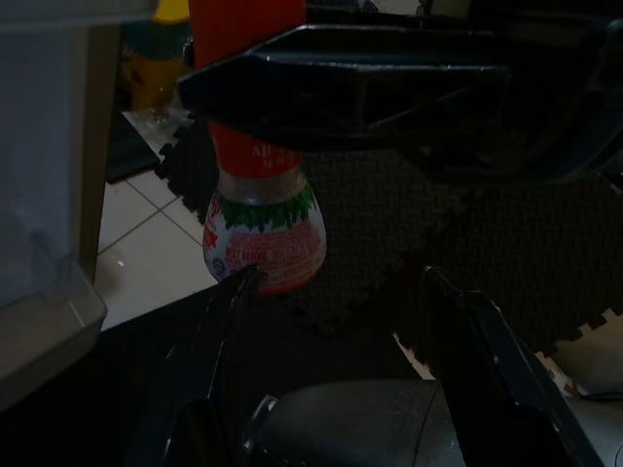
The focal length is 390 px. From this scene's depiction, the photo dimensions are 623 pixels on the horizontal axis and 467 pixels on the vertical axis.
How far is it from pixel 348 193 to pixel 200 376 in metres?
0.747

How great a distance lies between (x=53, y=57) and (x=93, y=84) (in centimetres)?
4.5

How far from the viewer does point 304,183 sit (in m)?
0.151

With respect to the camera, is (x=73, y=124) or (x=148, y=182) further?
(x=148, y=182)

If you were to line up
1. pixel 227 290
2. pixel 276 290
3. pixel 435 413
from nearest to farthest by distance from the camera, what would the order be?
1. pixel 227 290
2. pixel 276 290
3. pixel 435 413

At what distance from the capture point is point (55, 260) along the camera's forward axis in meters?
0.361

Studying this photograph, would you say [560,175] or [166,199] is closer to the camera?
[560,175]

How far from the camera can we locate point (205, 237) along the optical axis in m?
0.162

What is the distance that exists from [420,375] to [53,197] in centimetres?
86.8

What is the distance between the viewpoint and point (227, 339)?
0.076 meters

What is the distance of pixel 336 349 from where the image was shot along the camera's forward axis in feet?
2.814

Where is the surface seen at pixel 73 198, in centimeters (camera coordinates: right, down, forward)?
(-19.9, -2.9, 31.8)

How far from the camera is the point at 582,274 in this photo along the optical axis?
0.743m

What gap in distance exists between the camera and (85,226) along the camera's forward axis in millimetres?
379

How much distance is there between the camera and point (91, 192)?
34.7 cm

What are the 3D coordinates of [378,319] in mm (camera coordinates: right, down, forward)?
(152, 202, 925)

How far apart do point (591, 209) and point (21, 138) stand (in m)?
0.833

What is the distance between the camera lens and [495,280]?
2.689 feet

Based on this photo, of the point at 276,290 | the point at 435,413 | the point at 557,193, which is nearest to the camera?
the point at 276,290

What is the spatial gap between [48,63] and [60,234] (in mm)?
174

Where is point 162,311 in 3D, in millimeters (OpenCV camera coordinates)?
(-291, 148, 742)

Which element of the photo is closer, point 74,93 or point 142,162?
point 74,93

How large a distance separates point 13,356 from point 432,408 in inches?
14.15
